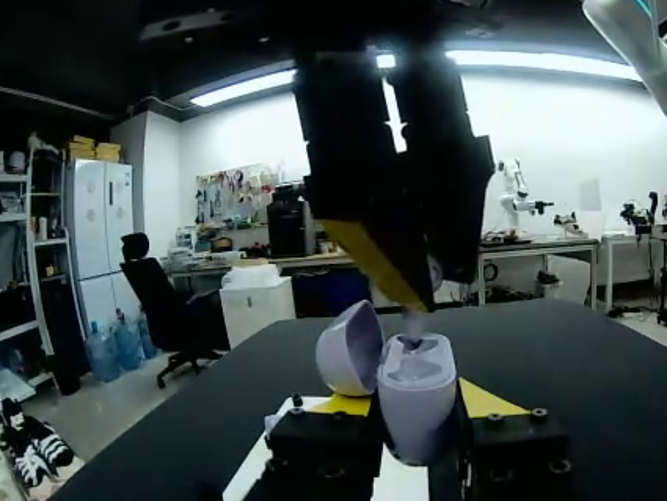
In this picture, how far from the camera is the open case at pixel (416, 377) (meters)? A rough figure will do.
0.1m.
Depth to the point at (554, 289), please.
Options: 2.5m | 1.2m
2.5m
depth from camera for the point at (200, 99)
Options: 3.1m | 1.4m
3.1m
Tell me how far into the scene the point at (611, 310) sits, measured from the camera.
Options: 2.2m | 1.0m | 1.4m
2.2m
Work out how far the point at (583, 393) is from the point at (648, 222).
Options: 2.9m | 5.2m | 0.9m | 1.6m
2.9m
